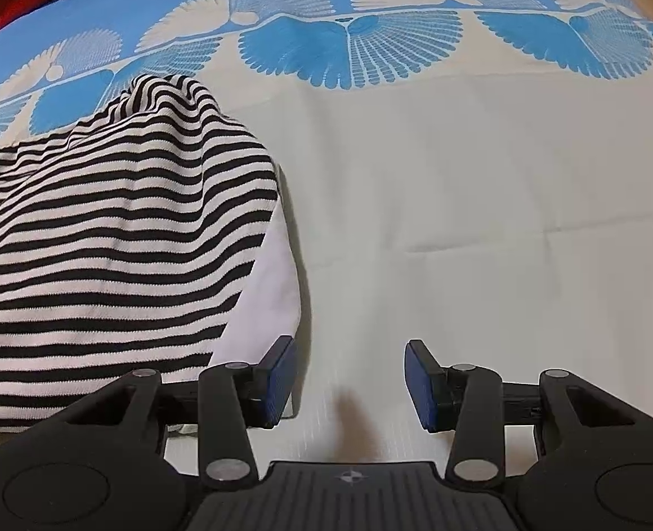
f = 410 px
What's the spatial distance between the surface at column 522, row 1 and the surface at column 353, row 22 in cm?

25.2cm.

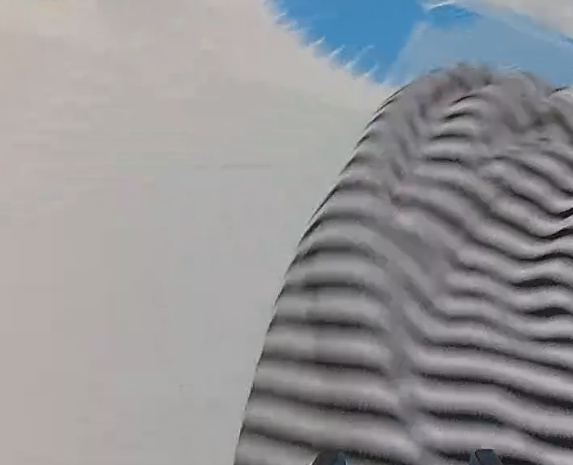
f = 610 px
What's the spatial distance between the surface at column 160, row 143 and the surface at column 229, row 330 in cm?

11.6cm.

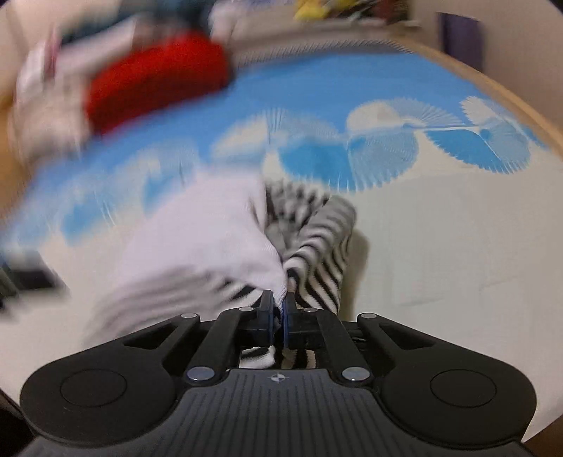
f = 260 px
What's the spatial distance between the surface at column 306, row 30 and the surface at column 191, row 90 in cm?

71.5cm.

